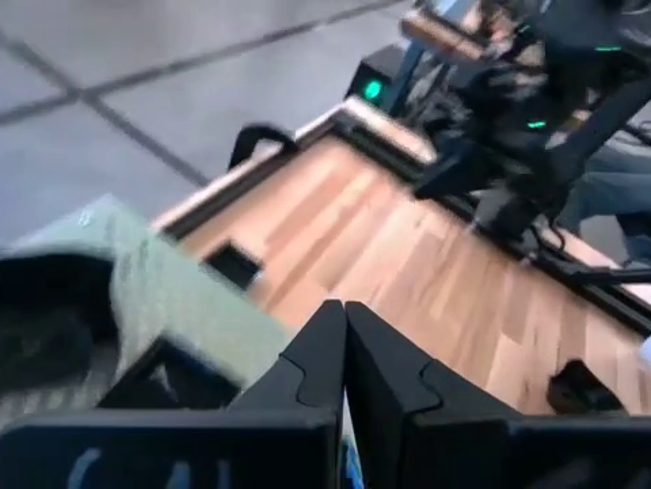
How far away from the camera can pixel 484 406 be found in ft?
0.20

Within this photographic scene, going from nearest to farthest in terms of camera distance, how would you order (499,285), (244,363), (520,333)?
(244,363) < (520,333) < (499,285)

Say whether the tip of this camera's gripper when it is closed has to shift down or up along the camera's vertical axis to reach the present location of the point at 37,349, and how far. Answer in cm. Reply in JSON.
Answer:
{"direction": "down", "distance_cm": 3.9}

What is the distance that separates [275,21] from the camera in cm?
343.4

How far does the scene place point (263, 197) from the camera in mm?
638

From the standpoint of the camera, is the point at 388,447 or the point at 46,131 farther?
the point at 46,131

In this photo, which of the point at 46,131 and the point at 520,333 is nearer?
the point at 520,333

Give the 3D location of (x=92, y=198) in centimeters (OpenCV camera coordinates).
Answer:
(-87.4, -17.1, 161.5)

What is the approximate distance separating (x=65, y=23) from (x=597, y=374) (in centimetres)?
288.0

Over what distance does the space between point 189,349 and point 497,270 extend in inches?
22.99

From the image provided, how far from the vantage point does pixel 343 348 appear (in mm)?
79

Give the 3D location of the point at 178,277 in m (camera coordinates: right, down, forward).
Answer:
(-0.106, 0.024, 0.312)

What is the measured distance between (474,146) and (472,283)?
1.015 feet

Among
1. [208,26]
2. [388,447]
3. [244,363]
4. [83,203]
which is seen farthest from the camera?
[208,26]

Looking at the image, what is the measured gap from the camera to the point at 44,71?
2025 millimetres

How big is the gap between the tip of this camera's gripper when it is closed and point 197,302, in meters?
0.22

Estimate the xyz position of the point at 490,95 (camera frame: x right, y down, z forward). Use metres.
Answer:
(0.153, -0.138, 0.414)

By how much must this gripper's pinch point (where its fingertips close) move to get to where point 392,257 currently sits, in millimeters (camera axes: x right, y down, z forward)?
(93, -1, 546)

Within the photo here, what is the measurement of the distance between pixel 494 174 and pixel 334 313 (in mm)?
383

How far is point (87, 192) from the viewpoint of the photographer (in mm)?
1624

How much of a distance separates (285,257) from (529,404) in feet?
1.19

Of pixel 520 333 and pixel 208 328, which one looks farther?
pixel 520 333

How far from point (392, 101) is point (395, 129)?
1080mm

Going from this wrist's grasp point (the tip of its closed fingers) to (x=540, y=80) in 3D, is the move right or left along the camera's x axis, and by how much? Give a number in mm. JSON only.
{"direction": "right", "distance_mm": 192}

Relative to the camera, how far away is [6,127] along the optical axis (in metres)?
1.70

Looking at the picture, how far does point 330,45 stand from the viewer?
3.47 metres

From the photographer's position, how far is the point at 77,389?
0.776 ft
